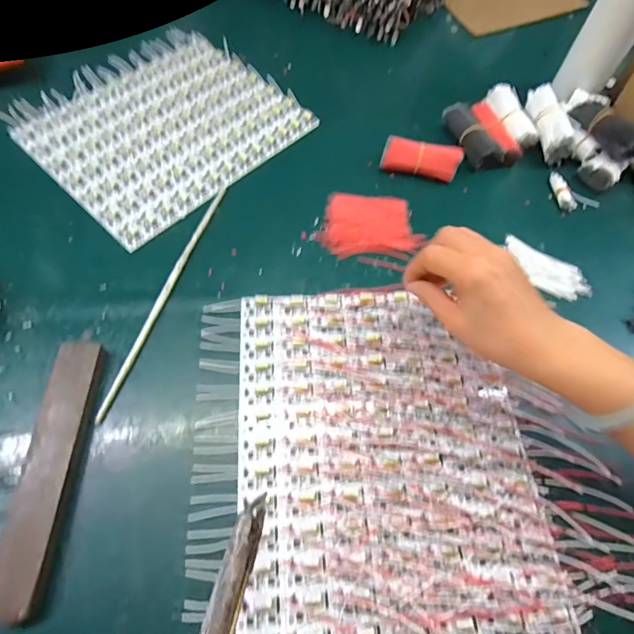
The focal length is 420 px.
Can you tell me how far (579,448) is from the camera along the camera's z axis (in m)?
0.356

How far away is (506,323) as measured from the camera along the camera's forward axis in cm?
28.6

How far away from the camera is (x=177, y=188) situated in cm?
47.1

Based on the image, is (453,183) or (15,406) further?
(453,183)

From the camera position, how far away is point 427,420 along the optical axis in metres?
0.364

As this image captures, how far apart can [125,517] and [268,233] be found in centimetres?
29.4

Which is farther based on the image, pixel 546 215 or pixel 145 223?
pixel 546 215

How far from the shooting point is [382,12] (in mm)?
600

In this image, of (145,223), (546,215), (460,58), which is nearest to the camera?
(145,223)

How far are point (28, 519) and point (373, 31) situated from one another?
2.399 ft

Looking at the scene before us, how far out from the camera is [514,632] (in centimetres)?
29.4

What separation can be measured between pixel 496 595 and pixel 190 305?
343 millimetres

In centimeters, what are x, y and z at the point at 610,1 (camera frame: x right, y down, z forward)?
(34.6, -37.2, 48.3)

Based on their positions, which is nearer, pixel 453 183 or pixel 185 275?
pixel 185 275

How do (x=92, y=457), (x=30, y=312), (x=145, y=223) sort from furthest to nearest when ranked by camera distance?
(x=145, y=223), (x=30, y=312), (x=92, y=457)

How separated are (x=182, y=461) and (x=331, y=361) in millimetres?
150

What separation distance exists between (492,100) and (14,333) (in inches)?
24.10

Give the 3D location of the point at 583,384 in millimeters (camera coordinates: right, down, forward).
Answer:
(179, 45, 277)

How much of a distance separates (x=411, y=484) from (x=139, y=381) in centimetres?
24.6

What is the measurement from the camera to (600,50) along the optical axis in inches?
20.37

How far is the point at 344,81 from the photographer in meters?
0.589

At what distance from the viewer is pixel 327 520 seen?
1.061 feet

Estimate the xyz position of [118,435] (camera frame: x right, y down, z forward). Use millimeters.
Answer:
(-163, 98, 345)
